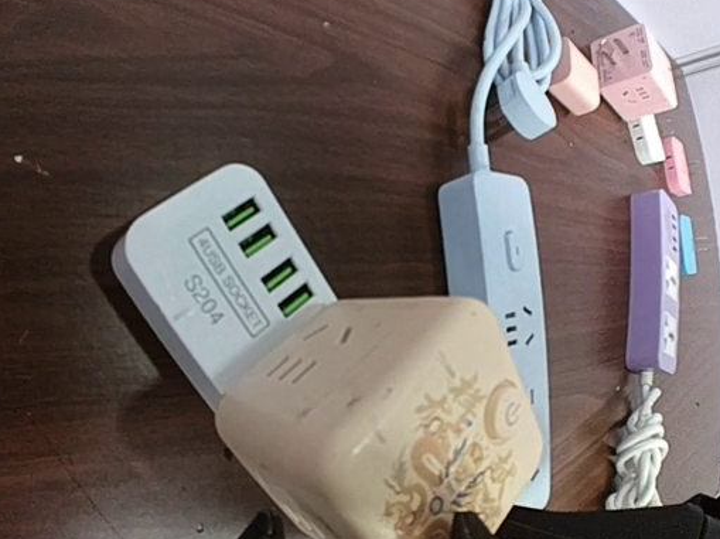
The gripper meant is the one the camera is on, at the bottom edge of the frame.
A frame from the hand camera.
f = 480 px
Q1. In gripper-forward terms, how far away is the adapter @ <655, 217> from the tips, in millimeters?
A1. ~285 mm

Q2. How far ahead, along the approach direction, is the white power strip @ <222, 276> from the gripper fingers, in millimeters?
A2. ~58 mm

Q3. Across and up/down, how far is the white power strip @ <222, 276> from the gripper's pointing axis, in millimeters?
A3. left by 41 mm, up by 35 mm

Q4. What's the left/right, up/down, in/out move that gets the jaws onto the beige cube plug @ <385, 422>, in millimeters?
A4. right by 3 mm, up by 30 mm, forward by 3 mm

